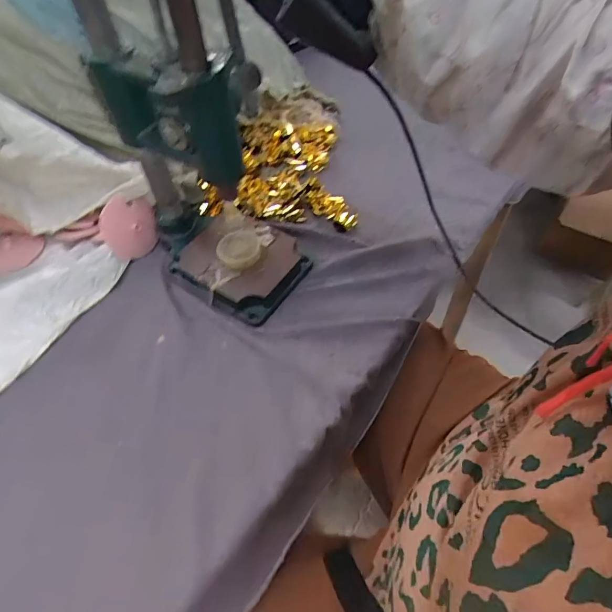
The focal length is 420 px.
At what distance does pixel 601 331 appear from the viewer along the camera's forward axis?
0.278 m

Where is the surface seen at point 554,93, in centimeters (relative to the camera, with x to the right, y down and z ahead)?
(15.4, -13.2, 25.9)

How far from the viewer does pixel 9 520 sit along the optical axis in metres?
0.386

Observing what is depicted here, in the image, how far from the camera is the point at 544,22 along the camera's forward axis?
0.820ft

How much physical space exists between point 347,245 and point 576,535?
385 millimetres

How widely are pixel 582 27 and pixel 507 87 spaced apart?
4.6 centimetres

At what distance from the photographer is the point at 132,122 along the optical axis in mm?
414

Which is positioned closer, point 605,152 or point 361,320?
point 605,152

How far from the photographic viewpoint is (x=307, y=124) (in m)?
0.608

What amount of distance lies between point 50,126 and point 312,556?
1.978 feet

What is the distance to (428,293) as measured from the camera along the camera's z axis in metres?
0.483

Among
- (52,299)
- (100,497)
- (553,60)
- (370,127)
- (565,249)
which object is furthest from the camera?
(565,249)

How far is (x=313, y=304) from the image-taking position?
1.575 feet

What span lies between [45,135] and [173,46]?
25.7 centimetres

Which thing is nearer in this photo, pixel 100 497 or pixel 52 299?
pixel 100 497

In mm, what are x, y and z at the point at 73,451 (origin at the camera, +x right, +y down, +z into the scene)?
(-237, 147, 425)

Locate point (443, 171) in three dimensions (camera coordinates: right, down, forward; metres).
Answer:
(0.191, -0.186, 0.581)

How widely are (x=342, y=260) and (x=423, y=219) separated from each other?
12.3cm

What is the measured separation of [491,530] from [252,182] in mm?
508

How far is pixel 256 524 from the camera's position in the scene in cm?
36.2

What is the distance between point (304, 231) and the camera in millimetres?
541

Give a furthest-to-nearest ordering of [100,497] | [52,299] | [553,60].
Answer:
[52,299]
[100,497]
[553,60]

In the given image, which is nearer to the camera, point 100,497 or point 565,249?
point 100,497
